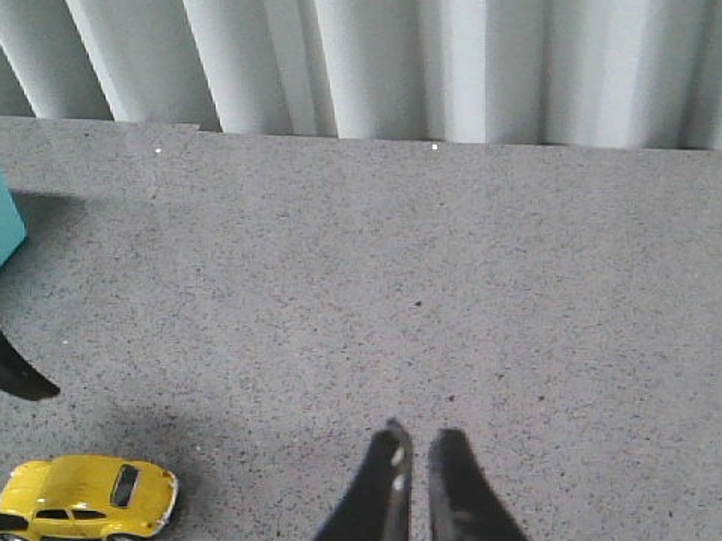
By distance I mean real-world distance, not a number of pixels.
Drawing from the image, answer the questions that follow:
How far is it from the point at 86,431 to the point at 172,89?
390mm

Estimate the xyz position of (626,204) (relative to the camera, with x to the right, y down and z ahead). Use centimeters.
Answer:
(22.0, -5.5, 60.0)

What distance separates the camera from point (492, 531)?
8.2 cm

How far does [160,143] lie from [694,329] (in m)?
0.526

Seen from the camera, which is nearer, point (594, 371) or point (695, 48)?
point (594, 371)

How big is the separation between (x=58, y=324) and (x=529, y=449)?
370mm

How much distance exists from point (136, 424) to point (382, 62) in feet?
1.225

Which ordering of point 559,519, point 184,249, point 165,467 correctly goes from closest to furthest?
point 559,519 < point 165,467 < point 184,249

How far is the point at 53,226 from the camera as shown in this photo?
67.9cm

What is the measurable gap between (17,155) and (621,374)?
2.020 ft

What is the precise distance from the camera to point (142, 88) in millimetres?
770

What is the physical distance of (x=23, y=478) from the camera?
459 mm

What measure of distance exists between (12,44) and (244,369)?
1.504ft

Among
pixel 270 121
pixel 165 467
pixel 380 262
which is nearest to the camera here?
pixel 165 467

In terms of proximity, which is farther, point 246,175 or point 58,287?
point 246,175

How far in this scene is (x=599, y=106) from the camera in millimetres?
648

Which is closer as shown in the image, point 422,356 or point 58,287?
point 422,356

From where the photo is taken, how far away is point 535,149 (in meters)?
0.669

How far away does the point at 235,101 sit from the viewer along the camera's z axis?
0.736 meters

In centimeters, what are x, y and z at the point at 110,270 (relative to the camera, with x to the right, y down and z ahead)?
(-20.5, 0.0, 62.8)

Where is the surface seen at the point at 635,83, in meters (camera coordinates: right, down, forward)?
(0.232, -0.158, 0.615)

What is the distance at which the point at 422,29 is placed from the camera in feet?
2.142

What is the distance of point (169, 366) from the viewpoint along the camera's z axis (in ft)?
1.785
